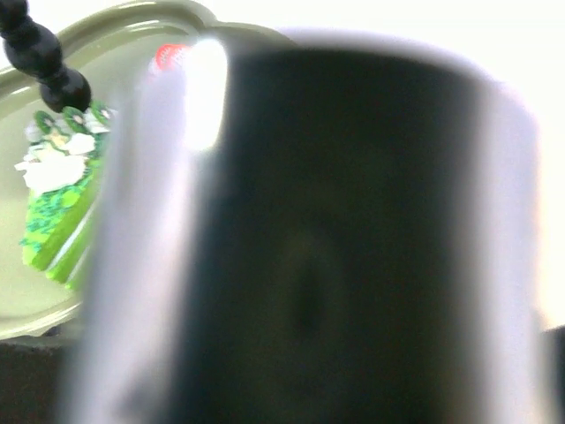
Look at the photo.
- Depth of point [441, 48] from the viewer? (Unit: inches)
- About 14.6 inches from the camera.
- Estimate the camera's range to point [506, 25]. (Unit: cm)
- Its depth is about 35.4 centimetres.
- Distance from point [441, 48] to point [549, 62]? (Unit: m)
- It comes to 0.102 metres.
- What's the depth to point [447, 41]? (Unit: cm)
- Estimated at 36.7 centimetres.
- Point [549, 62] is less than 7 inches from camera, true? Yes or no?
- No
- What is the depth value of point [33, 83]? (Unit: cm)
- That's 24.9 centimetres.
